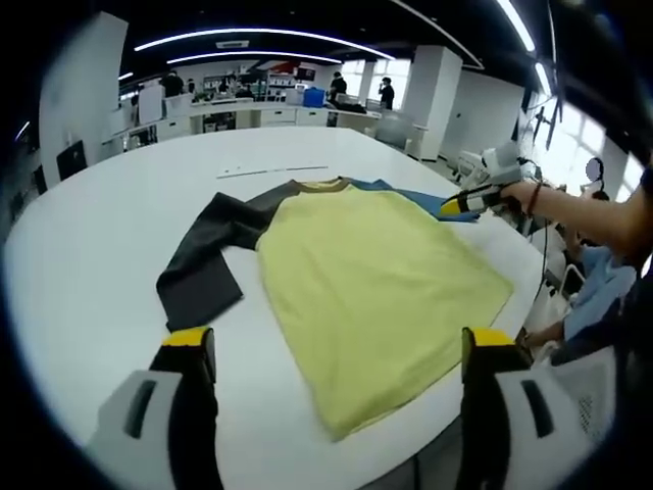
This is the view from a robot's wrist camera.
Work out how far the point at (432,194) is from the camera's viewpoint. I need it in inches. 21.2
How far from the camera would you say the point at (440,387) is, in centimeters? 16.1
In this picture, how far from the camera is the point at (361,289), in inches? 9.8
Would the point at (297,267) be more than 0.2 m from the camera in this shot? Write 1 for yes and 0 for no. 1
